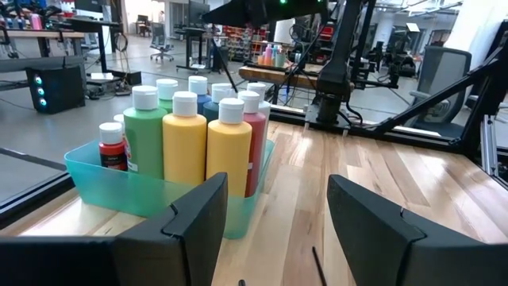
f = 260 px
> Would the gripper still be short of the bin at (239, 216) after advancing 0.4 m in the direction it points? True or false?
false
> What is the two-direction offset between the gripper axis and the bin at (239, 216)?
It's 1.2 in left and 5.2 in down.
